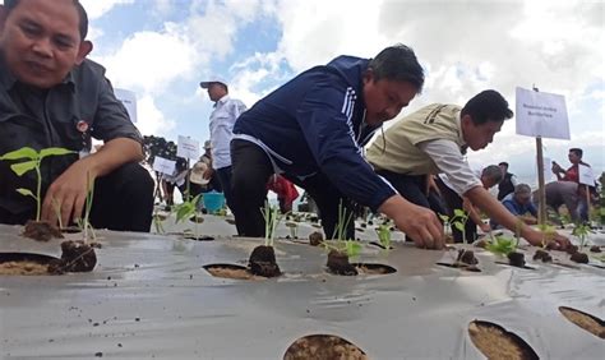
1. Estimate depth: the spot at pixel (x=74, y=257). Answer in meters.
2.123 meters.
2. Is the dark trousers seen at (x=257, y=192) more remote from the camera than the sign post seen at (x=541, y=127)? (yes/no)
No.
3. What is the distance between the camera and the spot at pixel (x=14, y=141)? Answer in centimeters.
265.3 centimeters.
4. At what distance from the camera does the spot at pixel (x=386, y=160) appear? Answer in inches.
156.0 inches.
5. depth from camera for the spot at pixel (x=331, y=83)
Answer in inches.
122.3 inches.
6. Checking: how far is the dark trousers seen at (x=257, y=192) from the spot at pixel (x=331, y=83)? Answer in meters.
0.557 meters.
